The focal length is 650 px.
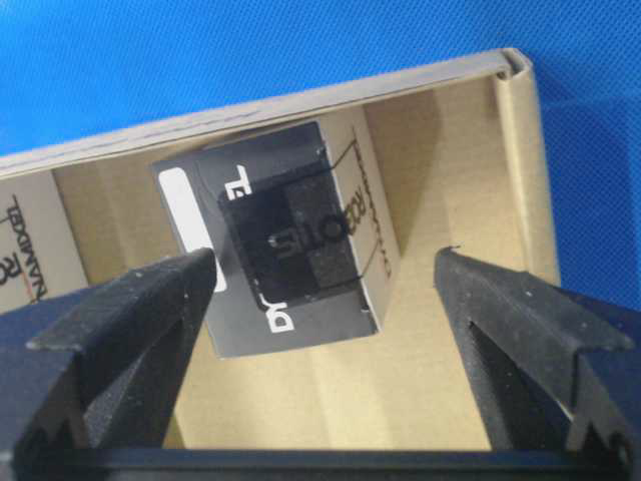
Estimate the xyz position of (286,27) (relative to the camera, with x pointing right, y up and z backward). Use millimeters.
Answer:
(-9, 68, -200)

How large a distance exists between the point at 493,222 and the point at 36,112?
0.162m

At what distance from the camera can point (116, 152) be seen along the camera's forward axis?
15.7 cm

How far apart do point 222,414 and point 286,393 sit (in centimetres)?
3.0

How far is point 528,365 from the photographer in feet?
0.356

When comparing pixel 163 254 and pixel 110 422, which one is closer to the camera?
pixel 110 422

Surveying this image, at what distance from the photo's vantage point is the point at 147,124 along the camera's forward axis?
215 mm

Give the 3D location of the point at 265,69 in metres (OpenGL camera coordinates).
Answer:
(-0.016, 0.057, -0.206)

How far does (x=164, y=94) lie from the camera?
0.217 m

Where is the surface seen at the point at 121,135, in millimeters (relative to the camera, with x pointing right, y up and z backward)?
(-59, 35, -198)

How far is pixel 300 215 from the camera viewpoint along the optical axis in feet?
0.532

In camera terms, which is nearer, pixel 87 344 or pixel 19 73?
pixel 87 344

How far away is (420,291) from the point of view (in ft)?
0.722

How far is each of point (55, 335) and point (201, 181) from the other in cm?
7.8

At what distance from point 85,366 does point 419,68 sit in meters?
0.131

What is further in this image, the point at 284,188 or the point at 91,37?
the point at 91,37

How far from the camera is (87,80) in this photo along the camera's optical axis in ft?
0.728

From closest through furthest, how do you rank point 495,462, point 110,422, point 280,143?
point 495,462, point 110,422, point 280,143

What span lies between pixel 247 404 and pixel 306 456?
0.601 ft

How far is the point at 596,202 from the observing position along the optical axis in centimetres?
19.6

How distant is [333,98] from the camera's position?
156 mm

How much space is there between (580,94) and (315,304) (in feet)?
0.320

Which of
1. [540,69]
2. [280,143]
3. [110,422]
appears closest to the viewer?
[110,422]
